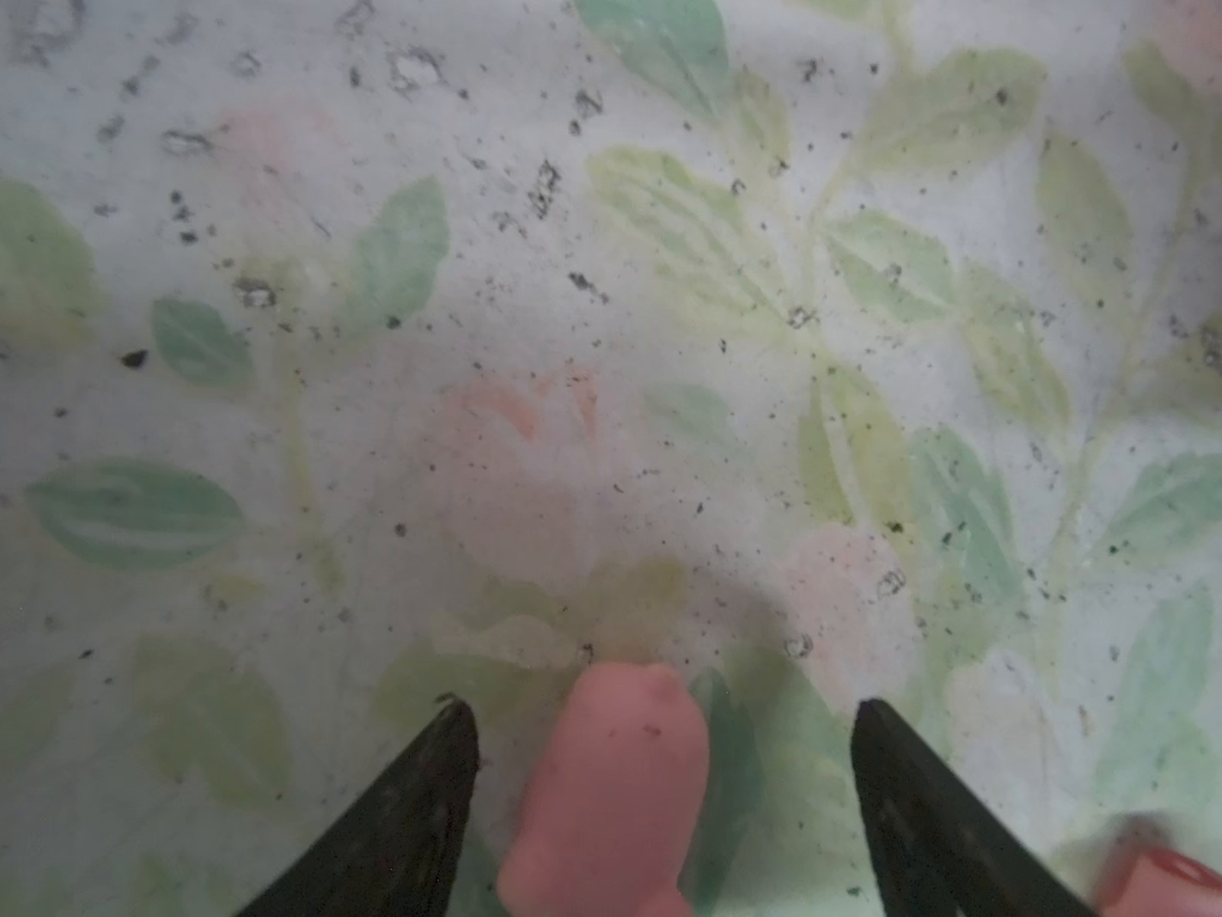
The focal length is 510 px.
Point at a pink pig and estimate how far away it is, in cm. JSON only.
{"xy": [612, 797], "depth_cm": 8.4}
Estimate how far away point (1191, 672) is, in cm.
12.8
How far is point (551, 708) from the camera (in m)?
0.107
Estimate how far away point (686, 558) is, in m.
0.113
